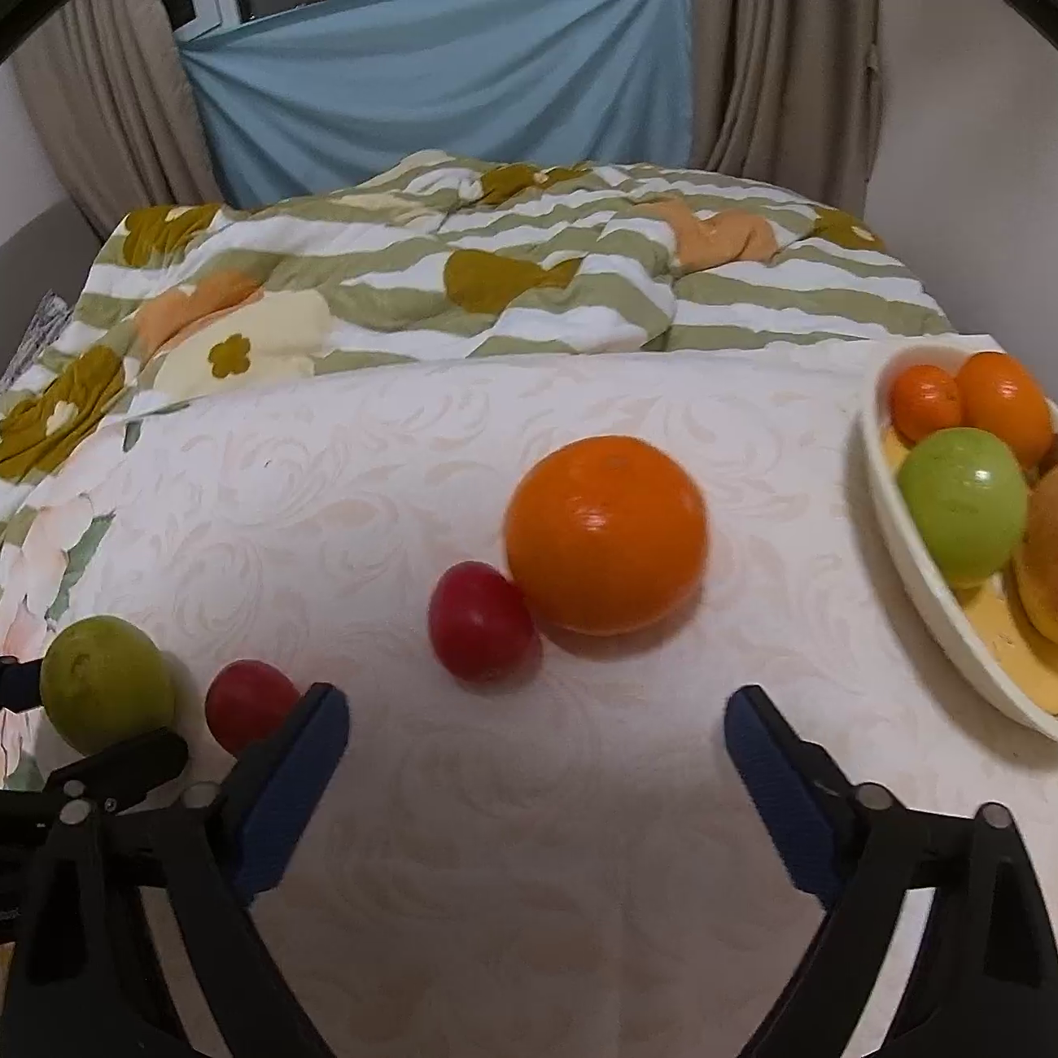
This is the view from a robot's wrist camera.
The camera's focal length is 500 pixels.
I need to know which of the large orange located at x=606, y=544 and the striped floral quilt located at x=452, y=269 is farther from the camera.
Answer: striped floral quilt
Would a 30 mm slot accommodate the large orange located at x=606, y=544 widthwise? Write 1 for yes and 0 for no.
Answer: 0
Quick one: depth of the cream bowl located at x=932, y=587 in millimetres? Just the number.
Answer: 110
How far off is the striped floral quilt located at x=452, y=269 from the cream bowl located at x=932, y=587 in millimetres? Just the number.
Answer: 599
